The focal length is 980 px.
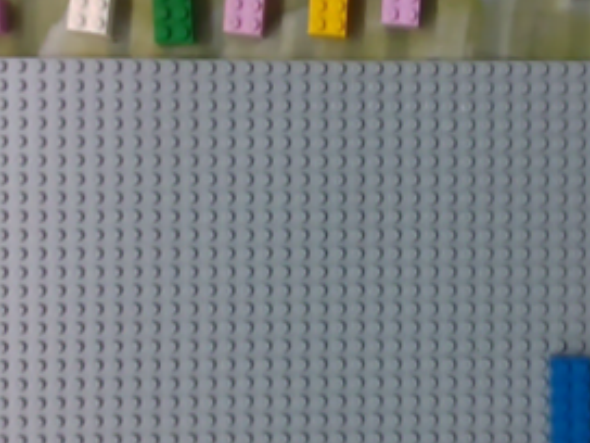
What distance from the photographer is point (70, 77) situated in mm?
430

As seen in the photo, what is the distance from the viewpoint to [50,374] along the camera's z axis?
43.3 centimetres

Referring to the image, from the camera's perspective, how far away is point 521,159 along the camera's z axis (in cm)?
41.3

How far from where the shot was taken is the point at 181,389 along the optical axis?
428 millimetres

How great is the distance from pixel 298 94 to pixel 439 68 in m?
0.062

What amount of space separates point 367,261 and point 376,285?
0.036 ft

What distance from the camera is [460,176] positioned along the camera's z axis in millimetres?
417

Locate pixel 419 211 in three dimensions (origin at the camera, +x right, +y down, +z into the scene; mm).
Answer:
(54, -4, 419)

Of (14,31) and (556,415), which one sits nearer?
(556,415)

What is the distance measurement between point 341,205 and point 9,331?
15.1cm

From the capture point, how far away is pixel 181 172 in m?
0.427

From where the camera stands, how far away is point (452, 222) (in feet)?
1.371

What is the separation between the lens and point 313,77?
42.2 centimetres

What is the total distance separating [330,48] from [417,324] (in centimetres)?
12.5

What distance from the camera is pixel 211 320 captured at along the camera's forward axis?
0.427 meters

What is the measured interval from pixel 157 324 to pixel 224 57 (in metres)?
0.118

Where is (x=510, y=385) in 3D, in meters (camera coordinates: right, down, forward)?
(0.093, 0.071, 0.417)

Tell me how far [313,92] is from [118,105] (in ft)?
0.273

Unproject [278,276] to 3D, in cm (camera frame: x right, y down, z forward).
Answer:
(-0.7, 2.4, 42.3)
